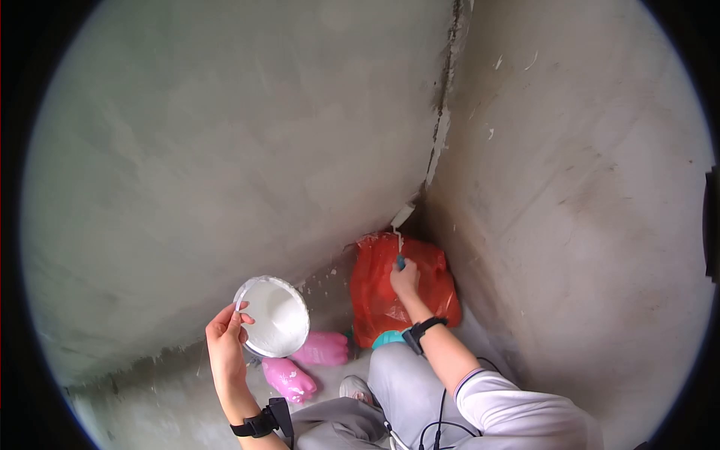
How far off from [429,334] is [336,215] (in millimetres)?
390

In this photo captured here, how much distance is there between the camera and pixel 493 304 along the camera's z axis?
2.063 feet

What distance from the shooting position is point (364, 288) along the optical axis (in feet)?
2.565

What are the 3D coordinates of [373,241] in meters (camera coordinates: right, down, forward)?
(0.006, 0.055, 0.801)

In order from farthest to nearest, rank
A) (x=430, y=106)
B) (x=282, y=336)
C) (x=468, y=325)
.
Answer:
1. (x=468, y=325)
2. (x=282, y=336)
3. (x=430, y=106)

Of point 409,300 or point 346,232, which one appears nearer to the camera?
point 409,300

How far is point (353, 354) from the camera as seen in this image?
747 millimetres

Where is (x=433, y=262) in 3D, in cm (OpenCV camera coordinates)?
(19.8, 12.1, 72.0)

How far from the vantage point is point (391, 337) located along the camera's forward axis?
67.5 centimetres

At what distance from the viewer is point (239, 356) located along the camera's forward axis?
0.841ft

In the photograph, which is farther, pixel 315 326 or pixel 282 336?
pixel 315 326

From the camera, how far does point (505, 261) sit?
0.498m

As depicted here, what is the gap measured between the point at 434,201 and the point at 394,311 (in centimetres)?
39.8

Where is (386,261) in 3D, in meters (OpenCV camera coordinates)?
(0.048, 0.122, 0.777)

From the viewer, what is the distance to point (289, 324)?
545 mm

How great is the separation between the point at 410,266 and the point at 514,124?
1.356 ft

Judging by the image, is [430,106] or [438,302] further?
[438,302]

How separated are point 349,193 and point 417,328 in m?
0.366

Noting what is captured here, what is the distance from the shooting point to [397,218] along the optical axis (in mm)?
795

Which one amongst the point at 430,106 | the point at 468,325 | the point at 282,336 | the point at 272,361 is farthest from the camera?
the point at 468,325

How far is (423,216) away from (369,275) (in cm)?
29.0

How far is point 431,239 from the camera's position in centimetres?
83.9

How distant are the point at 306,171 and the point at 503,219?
42.8cm
